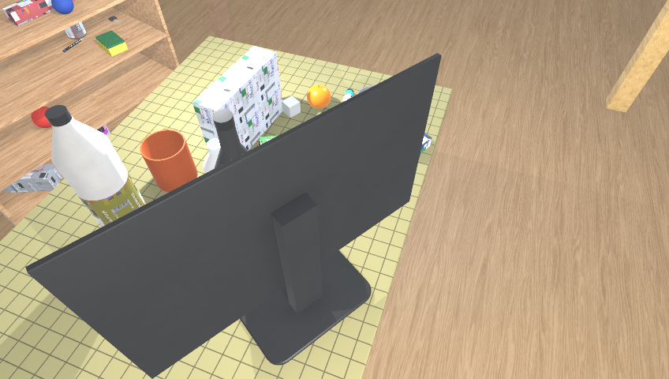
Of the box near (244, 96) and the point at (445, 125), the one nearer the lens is the box near (244, 96).
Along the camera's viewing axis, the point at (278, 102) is 1055 millimeters out.
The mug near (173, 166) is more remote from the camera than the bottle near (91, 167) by 203 millimeters.
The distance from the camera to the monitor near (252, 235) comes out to 549 millimeters.
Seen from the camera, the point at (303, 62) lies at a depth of 1224 millimeters.
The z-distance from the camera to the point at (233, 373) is 688 millimeters.
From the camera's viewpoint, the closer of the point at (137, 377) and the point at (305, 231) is the point at (305, 231).
